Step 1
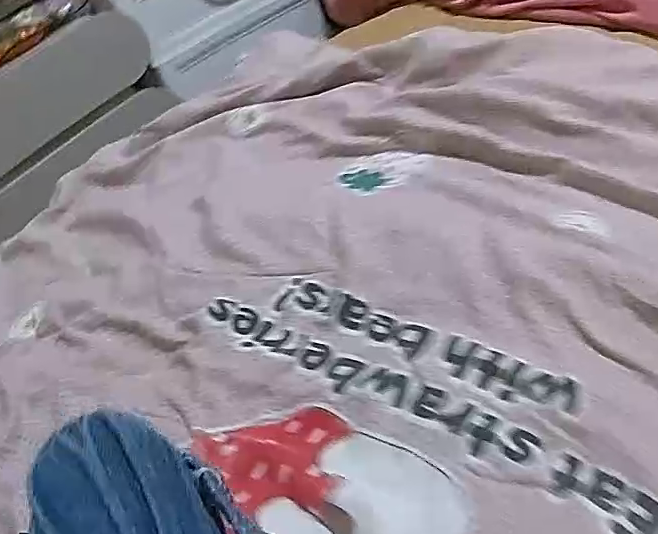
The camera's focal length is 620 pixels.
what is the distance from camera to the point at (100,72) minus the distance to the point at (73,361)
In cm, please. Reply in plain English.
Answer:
Looks like 79.4 centimetres.
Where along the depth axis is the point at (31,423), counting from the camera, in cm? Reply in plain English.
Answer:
About 32.1 centimetres from the camera.
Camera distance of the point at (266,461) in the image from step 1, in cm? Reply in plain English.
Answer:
About 27.0 centimetres.
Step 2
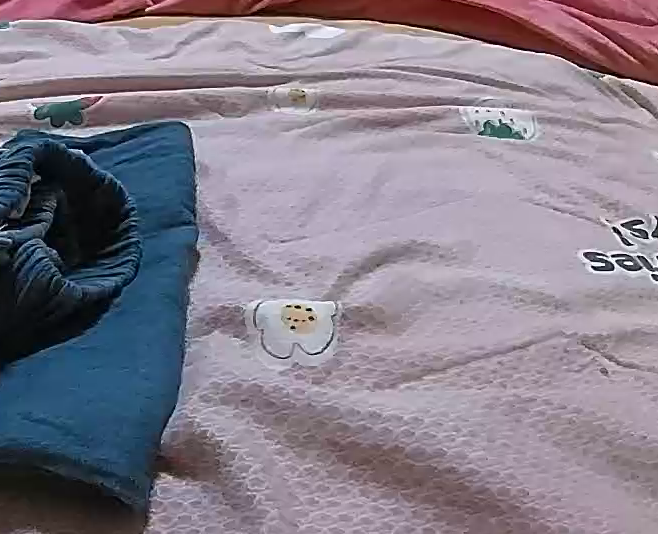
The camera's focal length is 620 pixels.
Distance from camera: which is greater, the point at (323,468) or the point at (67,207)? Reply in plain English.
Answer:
the point at (67,207)
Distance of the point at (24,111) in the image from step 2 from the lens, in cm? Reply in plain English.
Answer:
Maybe 38.2 centimetres.
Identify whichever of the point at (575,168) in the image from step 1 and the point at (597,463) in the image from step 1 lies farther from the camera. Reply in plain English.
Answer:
The point at (575,168) in the image from step 1 is further away.
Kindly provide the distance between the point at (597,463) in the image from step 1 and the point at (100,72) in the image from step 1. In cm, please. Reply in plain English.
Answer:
Roughly 118.8 centimetres.
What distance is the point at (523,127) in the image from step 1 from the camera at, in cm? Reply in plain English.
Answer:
I'd say 40.0 centimetres.
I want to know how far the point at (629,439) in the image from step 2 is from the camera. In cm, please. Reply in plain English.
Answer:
Looks like 19.7 centimetres.
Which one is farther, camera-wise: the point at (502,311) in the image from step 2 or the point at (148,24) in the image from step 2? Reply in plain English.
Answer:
That's the point at (148,24) in the image from step 2.
